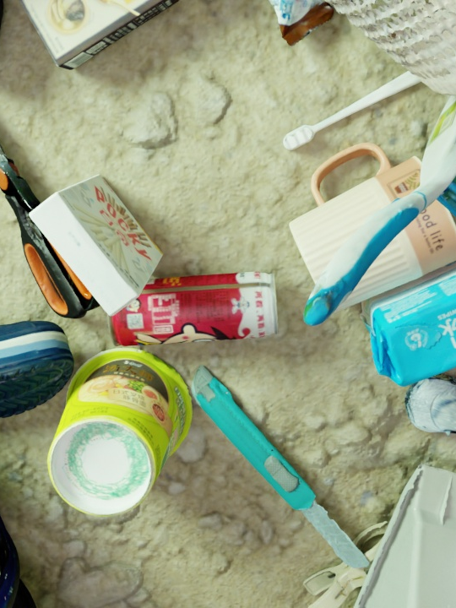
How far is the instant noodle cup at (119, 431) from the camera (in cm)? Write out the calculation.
Edge pixels: (160, 359), (66, 502)
True size ~ 13.7 cm
Apparent size = sqrt((160 - 66)**2 + (502 - 359)**2) = 171 px
Focal length ~ 770 px
Depth = focal length * true size / apparent size = 770 * 13.7 / 171 = 61.7 cm
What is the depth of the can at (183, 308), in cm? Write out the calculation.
Edge pixels: (110, 318), (276, 307)
True size ~ 13.4 cm
Apparent size = sqrt((276 - 110)**2 + (318 - 307)**2) = 166 px
Depth = focal length * true size / apparent size = 770 * 13.4 / 166 = 62.2 cm
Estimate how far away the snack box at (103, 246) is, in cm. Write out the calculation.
Edge pixels: (57, 191), (139, 296)
True size ~ 9.6 cm
Apparent size = sqrt((139 - 57)**2 + (296 - 191)**2) = 133 px
Depth = focal length * true size / apparent size = 770 * 9.6 / 133 = 55.6 cm
